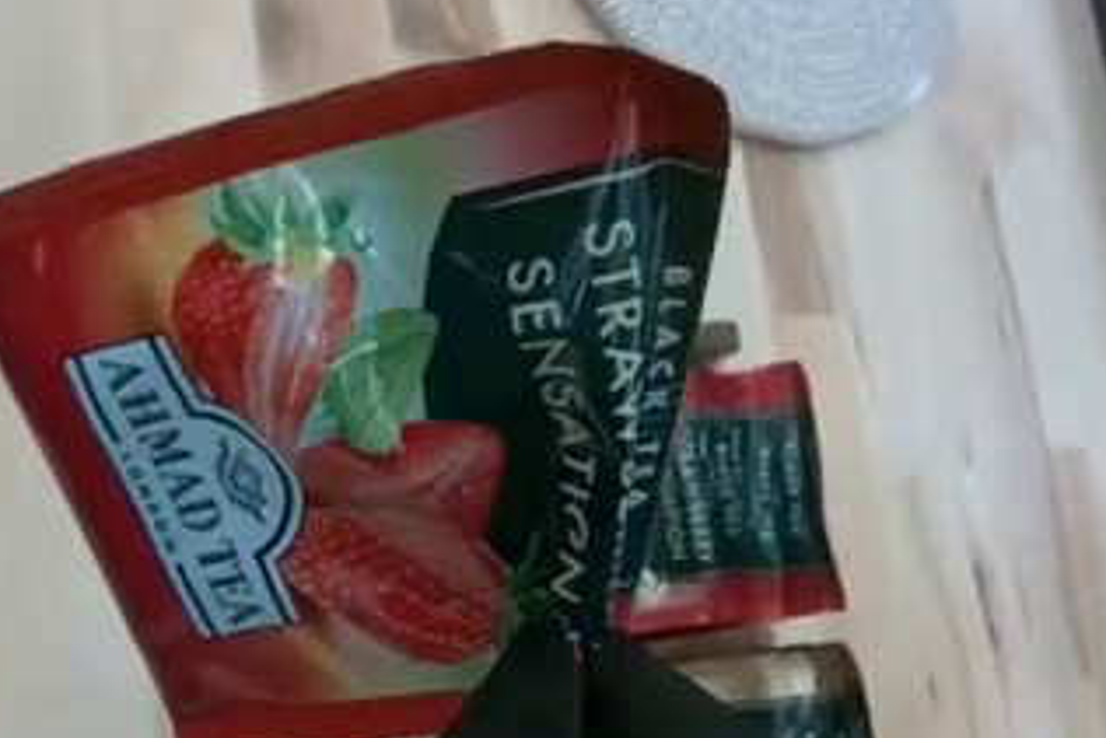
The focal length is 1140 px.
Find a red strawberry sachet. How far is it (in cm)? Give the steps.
Location: (341, 306)
Edges: (72, 501), (698, 320)
Size in the image = √((698 - 72)² + (501 - 320)²) = 652 px
Physical size ≈ 6.2 cm
Distance from the camera = focal length · physical size / size in the image = 1140 · 6.2 / 652 = 10.8 cm
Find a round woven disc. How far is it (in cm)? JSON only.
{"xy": [799, 8], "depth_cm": 41.9}
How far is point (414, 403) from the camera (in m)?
0.103
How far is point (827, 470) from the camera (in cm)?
39.6
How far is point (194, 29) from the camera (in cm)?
31.9
